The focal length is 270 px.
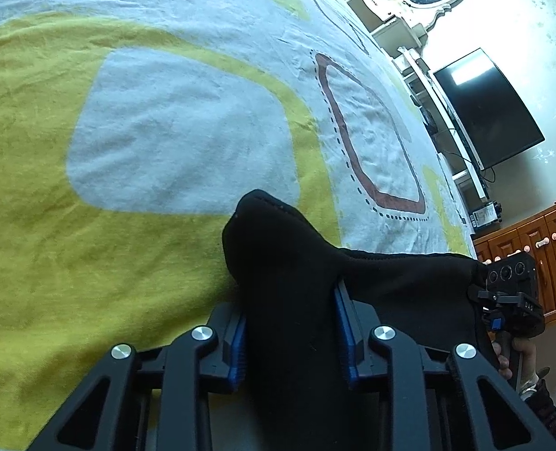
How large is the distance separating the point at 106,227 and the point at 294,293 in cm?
7.5

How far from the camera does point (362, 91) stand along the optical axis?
14.09 inches

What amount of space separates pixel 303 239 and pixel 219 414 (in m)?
0.080

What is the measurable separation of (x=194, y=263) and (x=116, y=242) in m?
0.033

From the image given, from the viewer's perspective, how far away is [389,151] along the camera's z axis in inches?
13.03

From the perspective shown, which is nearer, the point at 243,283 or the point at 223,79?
the point at 243,283

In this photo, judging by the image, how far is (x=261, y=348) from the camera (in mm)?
96

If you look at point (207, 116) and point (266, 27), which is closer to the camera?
point (207, 116)

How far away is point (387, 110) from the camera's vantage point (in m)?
0.425

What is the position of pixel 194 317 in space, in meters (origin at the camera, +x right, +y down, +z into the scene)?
(-0.032, 0.036, 0.098)

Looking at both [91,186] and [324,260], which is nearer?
[91,186]

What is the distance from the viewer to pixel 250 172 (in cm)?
14.2

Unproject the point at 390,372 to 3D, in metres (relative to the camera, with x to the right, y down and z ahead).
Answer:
(0.029, 0.040, 0.061)

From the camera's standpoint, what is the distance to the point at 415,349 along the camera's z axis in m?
0.068

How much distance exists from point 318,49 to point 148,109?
0.965 ft

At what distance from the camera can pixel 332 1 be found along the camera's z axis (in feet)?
2.151

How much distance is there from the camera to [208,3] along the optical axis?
0.178m

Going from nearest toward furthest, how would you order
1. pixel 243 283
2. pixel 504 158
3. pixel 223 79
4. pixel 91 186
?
1. pixel 91 186
2. pixel 243 283
3. pixel 223 79
4. pixel 504 158

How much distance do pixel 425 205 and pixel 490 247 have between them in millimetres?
1244

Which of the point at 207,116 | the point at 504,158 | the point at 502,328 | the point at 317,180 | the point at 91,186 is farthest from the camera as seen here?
the point at 504,158

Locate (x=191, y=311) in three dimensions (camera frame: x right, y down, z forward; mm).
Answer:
(-34, 33, 98)

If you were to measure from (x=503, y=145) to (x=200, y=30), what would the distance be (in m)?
1.778

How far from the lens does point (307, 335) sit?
0.100m
